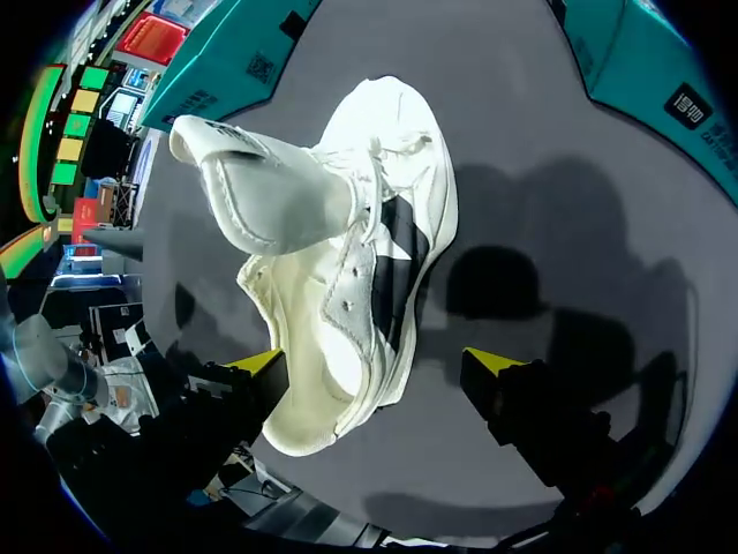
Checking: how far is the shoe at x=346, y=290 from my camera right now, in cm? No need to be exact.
approximately 11 cm
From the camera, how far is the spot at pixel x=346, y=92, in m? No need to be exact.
approximately 0.22 m
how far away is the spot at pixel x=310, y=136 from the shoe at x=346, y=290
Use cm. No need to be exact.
approximately 21 cm
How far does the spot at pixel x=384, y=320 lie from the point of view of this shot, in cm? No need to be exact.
approximately 13 cm
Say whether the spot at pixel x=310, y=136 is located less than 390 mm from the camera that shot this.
yes
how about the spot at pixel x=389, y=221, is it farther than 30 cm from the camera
no
